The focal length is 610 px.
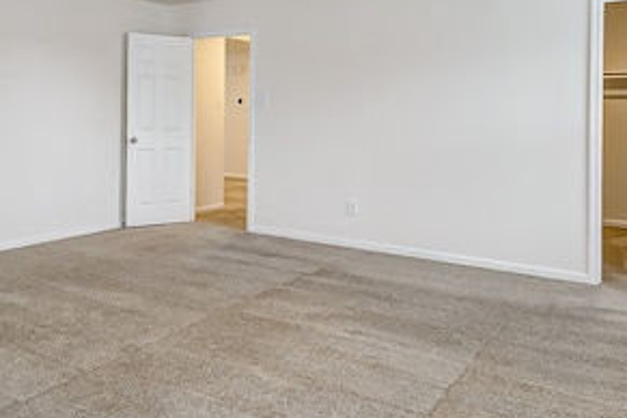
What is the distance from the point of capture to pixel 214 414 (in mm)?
2618

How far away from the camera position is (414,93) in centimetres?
561

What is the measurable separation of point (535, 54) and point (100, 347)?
3.95 metres

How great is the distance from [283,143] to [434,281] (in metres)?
2.07

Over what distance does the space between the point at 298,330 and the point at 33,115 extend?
3278mm

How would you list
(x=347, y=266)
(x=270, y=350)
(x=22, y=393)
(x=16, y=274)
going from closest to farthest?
(x=22, y=393), (x=270, y=350), (x=16, y=274), (x=347, y=266)

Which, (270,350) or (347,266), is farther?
(347,266)

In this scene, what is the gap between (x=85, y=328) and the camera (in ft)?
11.2

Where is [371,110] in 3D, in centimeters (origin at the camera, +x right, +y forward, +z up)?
(49, 580, 92)

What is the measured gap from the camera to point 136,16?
6269mm

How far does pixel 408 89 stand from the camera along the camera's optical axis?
5.63m

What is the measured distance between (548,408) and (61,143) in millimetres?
4466

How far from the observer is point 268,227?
21.0 feet

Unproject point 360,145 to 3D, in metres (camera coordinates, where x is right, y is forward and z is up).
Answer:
(0.39, 5.89, 0.61)

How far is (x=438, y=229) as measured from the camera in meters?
5.68

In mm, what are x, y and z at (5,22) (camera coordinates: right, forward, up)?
(-2713, 4805, 1635)

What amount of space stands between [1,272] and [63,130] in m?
1.75

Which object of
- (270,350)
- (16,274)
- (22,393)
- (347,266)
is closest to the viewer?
(22,393)

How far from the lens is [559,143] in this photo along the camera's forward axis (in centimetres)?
517

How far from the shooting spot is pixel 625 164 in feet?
25.4

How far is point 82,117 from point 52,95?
45 cm

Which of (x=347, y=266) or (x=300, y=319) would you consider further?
(x=347, y=266)

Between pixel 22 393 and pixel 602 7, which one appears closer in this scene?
pixel 22 393
